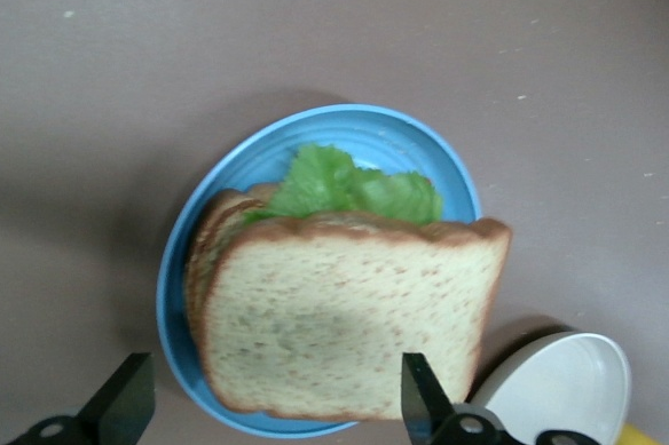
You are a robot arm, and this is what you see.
Distance of the sandwich at (348, 317) from the gripper fingertips?
[A] 62 millimeters [B] 93 millimeters [C] 41 millimeters [D] 140 millimeters
-> C
Is the gripper currently to the right of the blue plate at (395, 140), so that it must move left?
[A] Yes [B] No
-> B
How far must I push the gripper forward so the fingertips line up with the blue plate at (395, 140)?
[A] 39 millimeters [B] 94 millimeters [C] 144 millimeters [D] 61 millimeters
-> B
